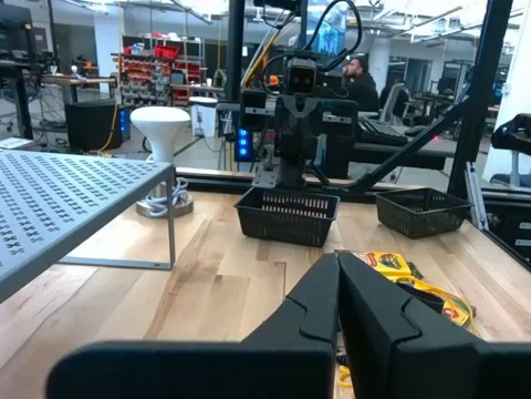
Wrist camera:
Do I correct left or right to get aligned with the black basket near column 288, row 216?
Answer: left
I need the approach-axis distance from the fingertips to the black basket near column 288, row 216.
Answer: approximately 40.4 centimeters
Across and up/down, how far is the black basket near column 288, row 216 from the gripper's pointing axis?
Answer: 3.7 centimeters left, 14.7 centimeters down
